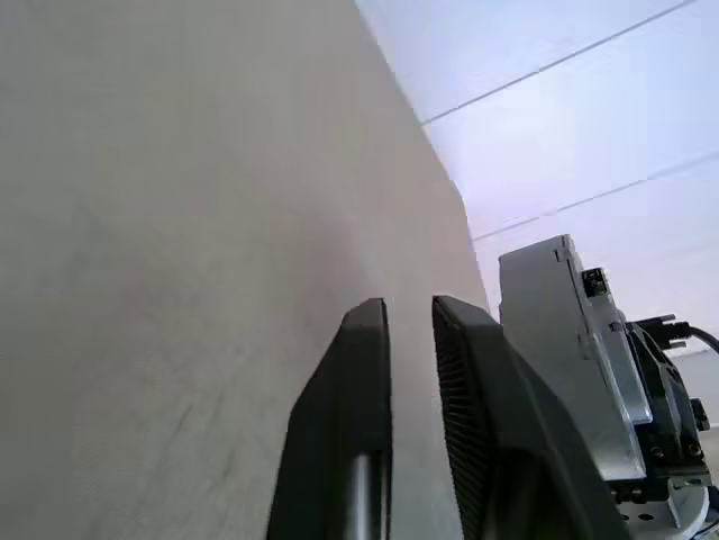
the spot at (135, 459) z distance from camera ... 116 millimetres.
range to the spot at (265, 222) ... 208 millimetres.
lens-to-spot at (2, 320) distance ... 100 millimetres.
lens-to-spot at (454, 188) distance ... 778 millimetres.
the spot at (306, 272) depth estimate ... 224 millimetres.
